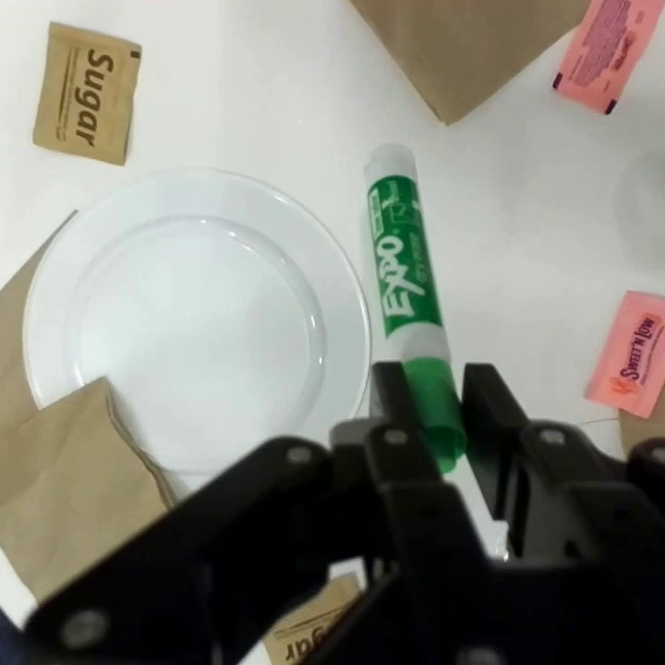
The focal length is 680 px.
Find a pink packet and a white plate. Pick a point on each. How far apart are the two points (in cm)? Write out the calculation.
Pink packet: pixel (650, 326), depth: about 35.8 cm
White plate: pixel (195, 303), depth: about 35.7 cm
Difference across the image: about 24.0 cm
Depth difference = 35.8 - 35.7 = 0.1 cm
Distance = sqrt(difference across the image^2 + depth difference^2) = sqrt(24.0^2 + 0.1^2) = 24.0 cm
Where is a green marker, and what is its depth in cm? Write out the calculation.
Position in the image: (412, 321)
Edges: (382, 315), (438, 304)
Size in pixels = sqrt((438 - 382)^2 + (315 - 304)^2) = 57 px
True size: about 1.6 cm
Distance = focal length * true size / size in pixels = 680 * 1.6 / 57 = 19.1 cm
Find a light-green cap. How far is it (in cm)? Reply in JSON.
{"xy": [429, 372], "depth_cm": 17.6}
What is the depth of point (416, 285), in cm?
19.6
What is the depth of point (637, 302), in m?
0.357
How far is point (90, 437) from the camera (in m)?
0.362
